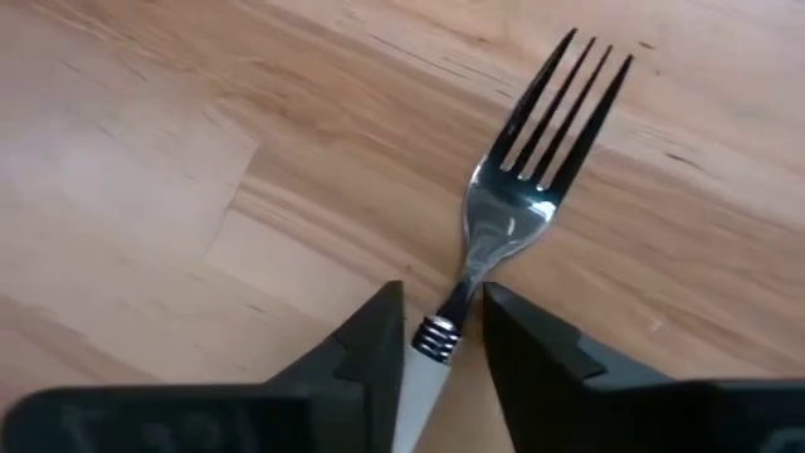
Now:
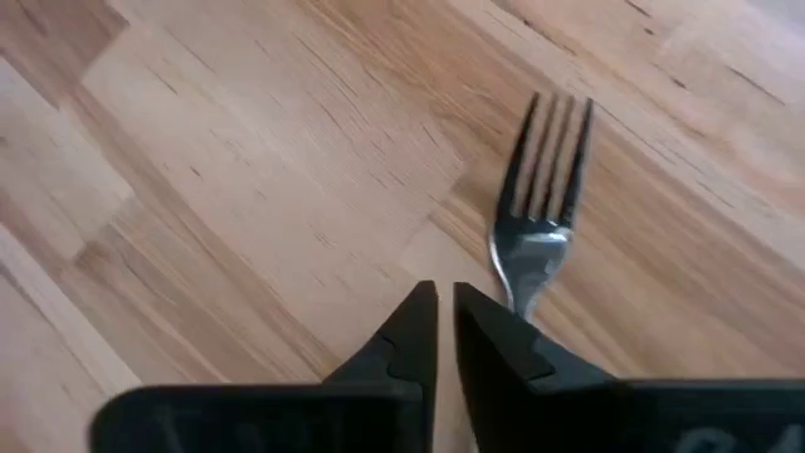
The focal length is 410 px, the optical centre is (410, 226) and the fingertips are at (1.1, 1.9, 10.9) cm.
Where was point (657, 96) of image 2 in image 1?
[432, 13]
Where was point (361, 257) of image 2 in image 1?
[169, 269]
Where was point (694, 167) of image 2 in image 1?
[489, 77]
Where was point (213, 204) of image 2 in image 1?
out of view
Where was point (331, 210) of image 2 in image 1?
[123, 229]
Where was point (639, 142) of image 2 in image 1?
[426, 65]
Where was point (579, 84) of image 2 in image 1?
[348, 21]
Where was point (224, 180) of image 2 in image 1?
out of view
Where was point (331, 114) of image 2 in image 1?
[99, 125]
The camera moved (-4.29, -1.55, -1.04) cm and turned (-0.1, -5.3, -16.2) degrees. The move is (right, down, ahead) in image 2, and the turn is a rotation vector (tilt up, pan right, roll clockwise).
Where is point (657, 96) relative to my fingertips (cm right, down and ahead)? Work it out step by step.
Same point in image 1: (432, 13)
Lens distortion: small
Without the rotation = (432, 13) rotated by (0.1, 5.3, 16.2) degrees = (530, 29)
Disparity in x = 530 - 657 = -127 px
Pixels from centre = 530 - 410 = 120 px
Depth = (focal length * move right - pixels from centre * move ahead) / disparity = (410 * (-4.29) - 120 * (-1.04)) / (-127) = (-1758.9 - (-124.8)) / (-127) = -1634.1 / (-127) = 12.9 cm
Right of the camera = (x - centre x) * depth / focal length = (657 - 410) * 12.9 / 410 = 7.8 cm
Down from the camera = (y - centre y) * depth / focal length = (96 - 226) * 12.9 / 410 = -4.1 cm
From the fingertips = (right, down, depth) - fingertips = (7.8, -4.1, 12.9) - (1.1, 1.9, 10.9) = (6.7, -6.0, 2.0) cm
Between the fingers? no
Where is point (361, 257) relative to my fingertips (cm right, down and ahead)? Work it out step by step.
Same point in image 1: (169, 269)
Lens distortion: small
Without the rotation = (169, 269) rotated by (0.1, 5.3, 16.2) degrees = (215, 206)
Disparity in x = 215 - 361 = -146 px
Pixels from centre = 215 - 410 = -195 px
Depth = (focal length * move right - pixels from centre * move ahead) / disparity = (410 * (-4.29) - (-195) * (-1.04)) / (-146) = (-1758.9 - 202.8) / (-146) = -1961.7 / (-146) = 13.4 cm
Right of the camera = (x - centre x) * depth / focal length = (361 - 410) * 13.4 / 410 = -1.6 cm
Down from the camera = (y - centre y) * depth / focal length = (257 - 226) * 13.4 / 410 = 1.0 cm
From the fingertips = (right, down, depth) - fingertips = (-1.6, 1.0, 13.4) - (1.1, 1.9, 10.9) = (-2.7, -0.9, 2.5) cm
Between the fingers? no
